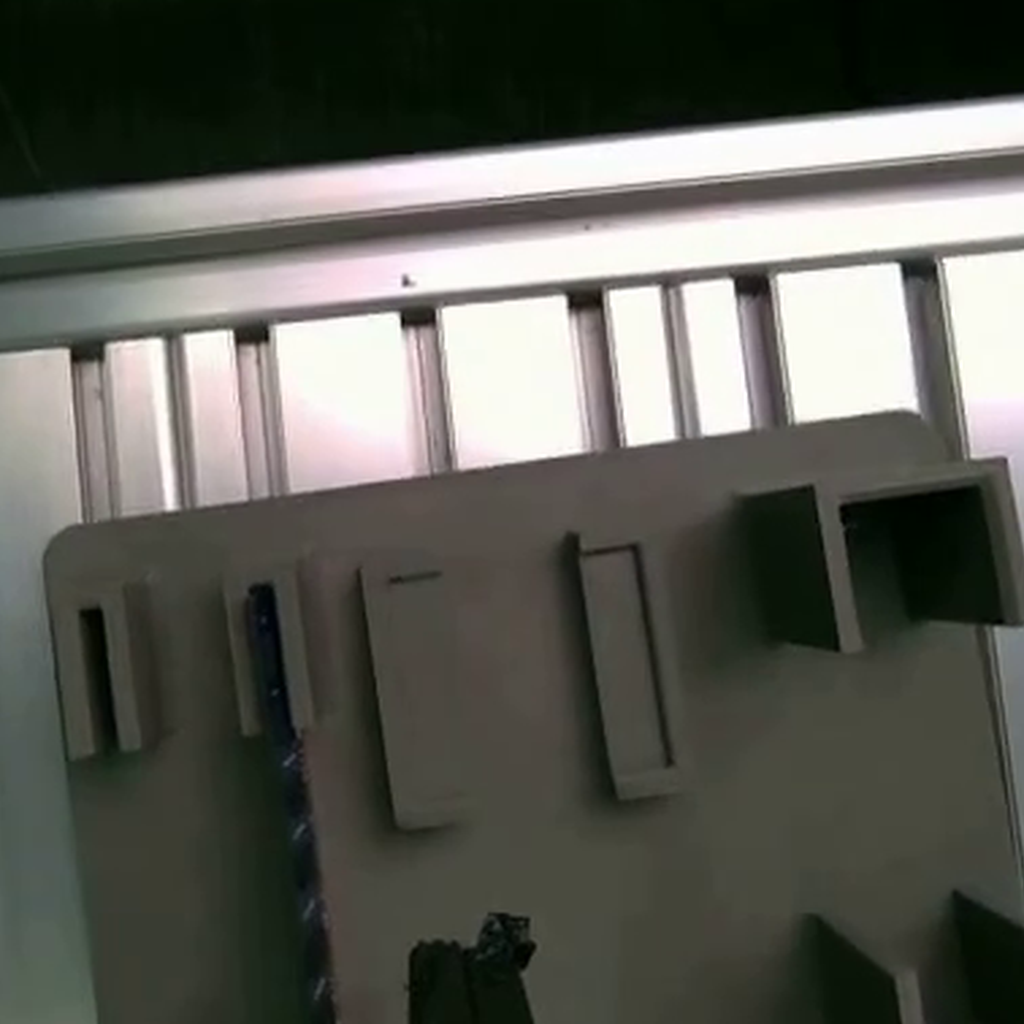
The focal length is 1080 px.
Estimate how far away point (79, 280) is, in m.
0.256
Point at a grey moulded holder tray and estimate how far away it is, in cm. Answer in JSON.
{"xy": [656, 702], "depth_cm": 23.3}
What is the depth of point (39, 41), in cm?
104.5
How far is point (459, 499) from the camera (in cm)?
24.4
